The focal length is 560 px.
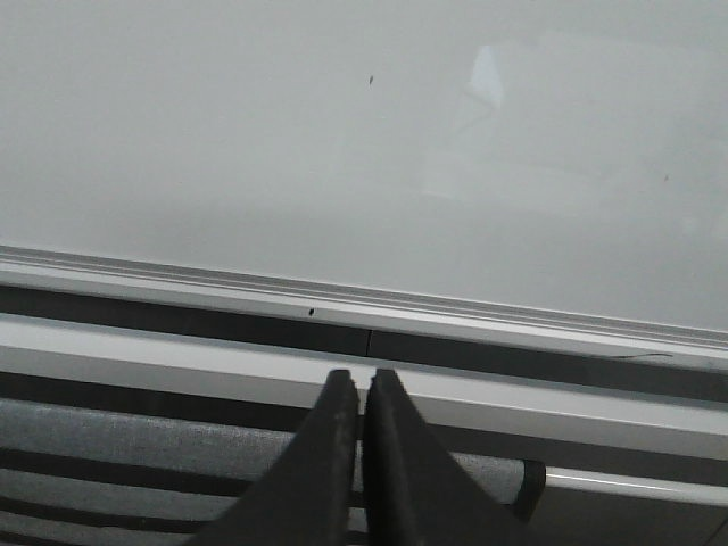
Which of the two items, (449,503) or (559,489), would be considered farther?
(559,489)

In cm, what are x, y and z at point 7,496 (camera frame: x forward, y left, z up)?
(29.0, 18.4, -12.6)

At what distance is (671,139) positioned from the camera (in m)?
0.167

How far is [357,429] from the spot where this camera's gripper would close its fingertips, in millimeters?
21

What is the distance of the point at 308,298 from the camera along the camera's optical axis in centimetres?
21.1

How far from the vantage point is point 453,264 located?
198 millimetres

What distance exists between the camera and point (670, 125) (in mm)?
165

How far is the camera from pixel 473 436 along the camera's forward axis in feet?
0.825

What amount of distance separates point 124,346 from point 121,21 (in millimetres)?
133

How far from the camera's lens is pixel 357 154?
17.5 centimetres

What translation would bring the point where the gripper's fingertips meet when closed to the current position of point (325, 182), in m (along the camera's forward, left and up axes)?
(0.065, 0.012, 0.055)

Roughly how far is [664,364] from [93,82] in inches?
8.88

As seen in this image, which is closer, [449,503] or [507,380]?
[449,503]

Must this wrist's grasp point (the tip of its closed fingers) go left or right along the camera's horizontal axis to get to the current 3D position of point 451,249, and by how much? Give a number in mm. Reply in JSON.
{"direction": "right", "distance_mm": 30}

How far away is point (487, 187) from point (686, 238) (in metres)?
0.069

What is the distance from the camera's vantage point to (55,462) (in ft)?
0.899

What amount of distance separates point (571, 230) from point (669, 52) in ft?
0.195

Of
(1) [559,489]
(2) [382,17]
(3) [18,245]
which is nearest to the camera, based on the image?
(2) [382,17]

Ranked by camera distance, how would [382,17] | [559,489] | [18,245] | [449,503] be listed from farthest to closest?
1. [559,489]
2. [18,245]
3. [382,17]
4. [449,503]

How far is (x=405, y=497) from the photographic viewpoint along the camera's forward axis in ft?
0.232

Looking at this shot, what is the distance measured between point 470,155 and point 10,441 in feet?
0.835

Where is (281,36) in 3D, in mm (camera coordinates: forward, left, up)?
(156, 23, 59)

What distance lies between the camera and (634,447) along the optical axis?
253 millimetres

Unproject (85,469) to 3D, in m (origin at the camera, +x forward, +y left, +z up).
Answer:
(0.275, 0.136, -0.106)

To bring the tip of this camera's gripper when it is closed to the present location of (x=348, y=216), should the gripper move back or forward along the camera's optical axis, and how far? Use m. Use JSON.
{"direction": "forward", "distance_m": 0.072}

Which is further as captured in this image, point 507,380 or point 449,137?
point 507,380

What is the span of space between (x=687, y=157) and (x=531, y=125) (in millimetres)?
49
